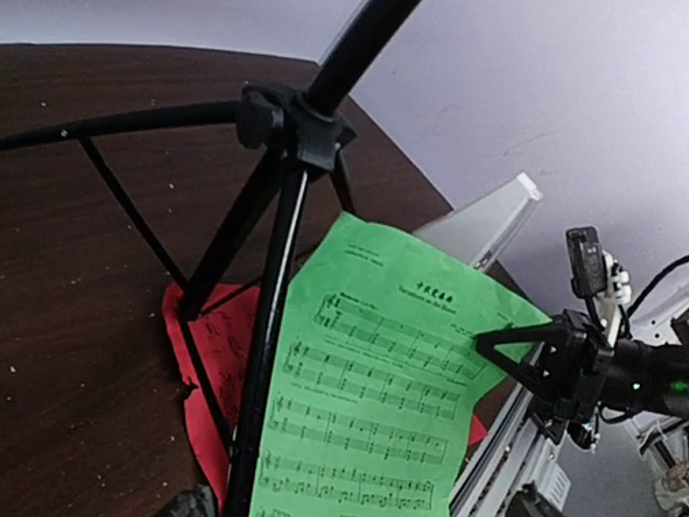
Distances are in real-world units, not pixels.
How far are the point at column 302, row 49 and the point at column 650, row 408 from each other? Use a full sentence. The Euclidean distance from the point at column 302, row 49 to the point at column 650, row 408 measures 84.9 centimeters.
How far are the point at column 85, row 471 and the point at column 109, row 12 from each other? Use a full sentence. The Euclidean distance from the point at column 85, row 471 to the point at column 109, row 12 measures 56.5 centimeters.
How far are the point at column 153, row 145 and the point at column 244, row 418 from each other? Use a full sentence. The Euclidean distance from the point at column 153, row 145 to the point at column 244, row 418 measures 37.4 centimeters.
If I'm looking through this camera, how far away is the point at column 119, row 437? Use a full sentence. As far as I can tell, the point at column 119, row 437 is 26.8 centimeters from the camera.
For this image, is the point at column 244, row 418 less than 10 centimeters away from the camera? Yes or no? no
whats closer to the camera the point at column 109, row 12 or the point at column 302, row 49
Use a full sentence. Between the point at column 109, row 12 and the point at column 302, row 49, the one more in the foreground is the point at column 109, row 12.
